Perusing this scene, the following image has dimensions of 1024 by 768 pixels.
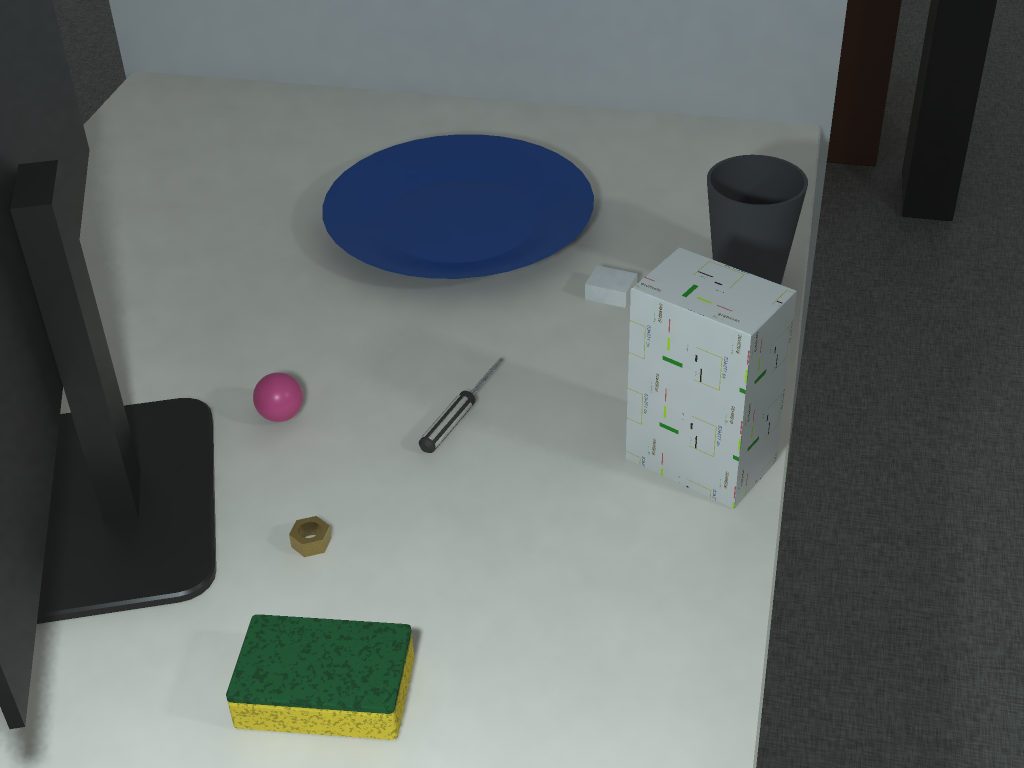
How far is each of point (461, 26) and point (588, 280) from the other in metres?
0.407

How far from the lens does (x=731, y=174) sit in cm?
122.7

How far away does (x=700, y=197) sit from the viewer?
53.85 inches

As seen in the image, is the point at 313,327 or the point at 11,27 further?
the point at 313,327

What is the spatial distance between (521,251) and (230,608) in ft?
1.543

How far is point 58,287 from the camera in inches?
35.19

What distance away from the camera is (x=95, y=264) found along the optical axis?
130.7 centimetres

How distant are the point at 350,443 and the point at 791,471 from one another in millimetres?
1017

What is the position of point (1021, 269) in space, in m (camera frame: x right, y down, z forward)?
(0.853, -0.192, 2.336)

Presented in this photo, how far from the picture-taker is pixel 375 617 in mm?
959

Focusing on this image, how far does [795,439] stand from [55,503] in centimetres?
123.5

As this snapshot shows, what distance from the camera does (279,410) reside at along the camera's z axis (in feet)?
3.605

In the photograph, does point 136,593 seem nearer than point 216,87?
Yes

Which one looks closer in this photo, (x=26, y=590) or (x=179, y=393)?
(x=26, y=590)

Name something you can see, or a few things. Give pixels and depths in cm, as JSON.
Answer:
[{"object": "nut", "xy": [309, 529], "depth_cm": 101.8}, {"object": "sponge", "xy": [322, 677], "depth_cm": 87.8}]

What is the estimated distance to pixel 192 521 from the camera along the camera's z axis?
1.023 meters

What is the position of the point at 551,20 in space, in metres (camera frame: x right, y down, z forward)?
(0.041, -0.382, 1.465)

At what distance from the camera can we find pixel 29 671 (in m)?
0.754
